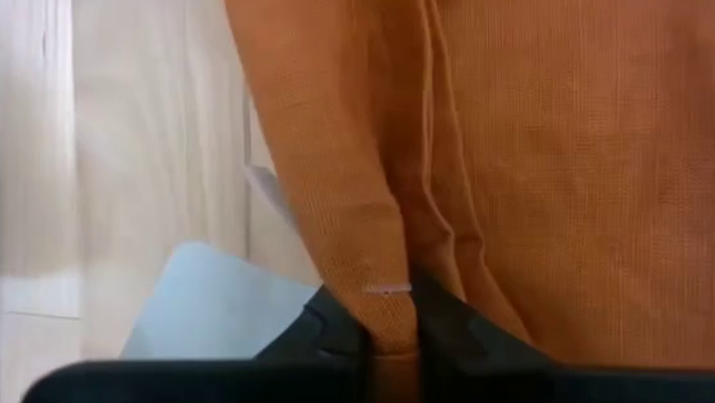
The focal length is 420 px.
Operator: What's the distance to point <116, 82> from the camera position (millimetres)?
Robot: Roughly 121 millimetres.
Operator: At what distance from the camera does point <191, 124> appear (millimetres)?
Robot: I'd say 116 millimetres.
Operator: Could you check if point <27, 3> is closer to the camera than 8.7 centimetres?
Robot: Nope
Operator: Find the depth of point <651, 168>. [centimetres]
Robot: The depth is 10.0 centimetres.
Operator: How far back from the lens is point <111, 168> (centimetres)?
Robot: Maybe 12.3 centimetres.
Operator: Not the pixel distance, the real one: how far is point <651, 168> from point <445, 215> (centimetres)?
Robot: Around 4.8 centimetres, point to point.
